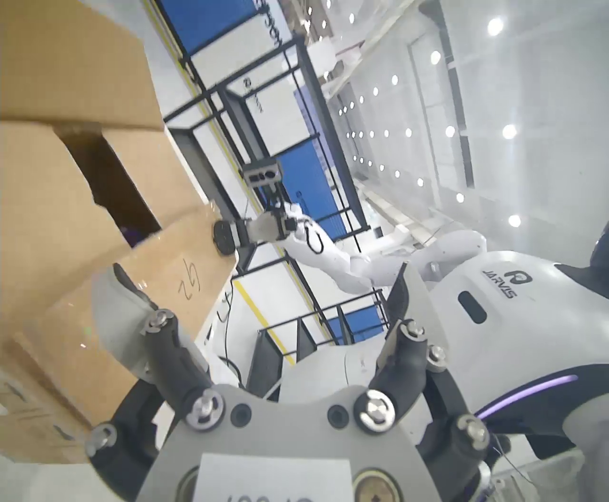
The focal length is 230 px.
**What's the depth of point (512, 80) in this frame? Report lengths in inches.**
Around 133.7 inches.

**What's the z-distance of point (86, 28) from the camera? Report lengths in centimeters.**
Around 18.7 centimeters.

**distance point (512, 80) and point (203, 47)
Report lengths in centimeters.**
Around 481.5 centimeters.

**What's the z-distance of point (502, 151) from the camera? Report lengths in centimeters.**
Around 405.1 centimeters.

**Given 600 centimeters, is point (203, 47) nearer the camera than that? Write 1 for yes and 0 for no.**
1

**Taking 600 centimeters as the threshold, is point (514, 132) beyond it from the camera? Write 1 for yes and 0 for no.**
0

